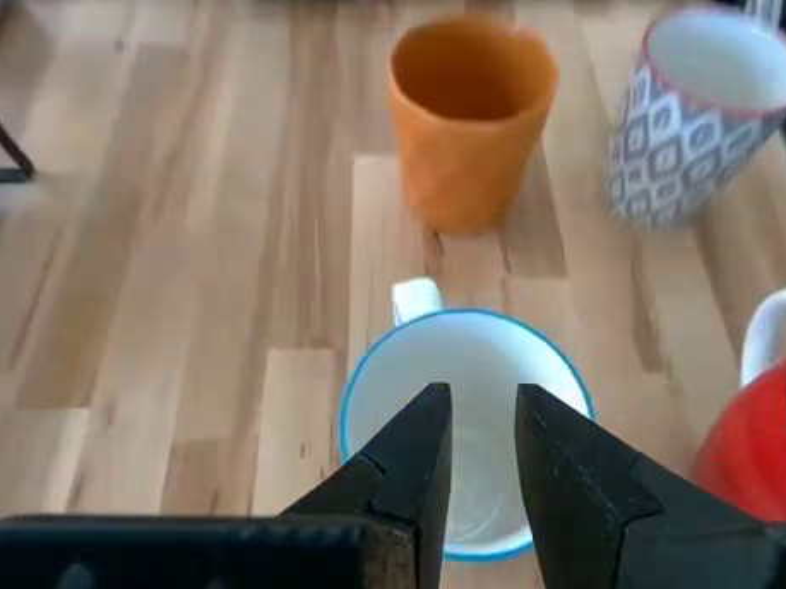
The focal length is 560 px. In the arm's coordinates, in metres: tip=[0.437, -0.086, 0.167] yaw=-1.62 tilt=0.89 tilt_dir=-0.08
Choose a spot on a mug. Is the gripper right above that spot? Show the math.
Mug: pixel (464, 348)
Going straight down, the gripper lands at: (451, 547)
Offset right in the picture ≈ 0.001 m
Offset up in the picture ≈ 0.055 m
Picture right, in the arm's axes = (cos(yaw), sin(yaw)) = (cos(-1.62), sin(-1.62)) = (-0.049, -0.999)
Picture up, in the arm's axes = (-sin(yaw), cos(yaw)) = (0.999, -0.049)
Move = offset right × picture right + offset up × picture up = 0.001 × (-0.049, -0.999) + 0.055 × (0.999, -0.049) = (0.055, -0.004) m
New position = tip + move = (0.437, -0.086) + (0.055, -0.004) = (0.492, -0.090) m
Distance to move = √(0.055² + (-0.004)²) = 0.055 m
Lined up (within 0.02 m)? 0.055 ≥ 0.02, so no
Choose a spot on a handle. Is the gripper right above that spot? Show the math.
Handle: pixel (415, 293)
Going straight down, the gripper lands at: (451, 547)
Offset right in the picture ≈ -0.017 m
Offset up in the picture ≈ 0.081 m
Picture right, in the arm's axes = (cos(yaw), sin(yaw)) = (cos(-1.62), sin(-1.62)) = (-0.049, -0.999)
Picture up, in the arm's axes = (-sin(yaw), cos(yaw)) = (0.999, -0.049)
Move = offset right × picture right + offset up × picture up = -0.017 × (-0.049, -0.999) + 0.081 × (0.999, -0.049) = (0.082, 0.013) m
New position = tip + move = (0.437, -0.086) + (0.082, 0.013) = (0.519, -0.073) m
Distance to move = √(0.082² + 0.013²) = 0.083 m
Lined up (within 0.02 m)? 0.083 ≥ 0.02, so no
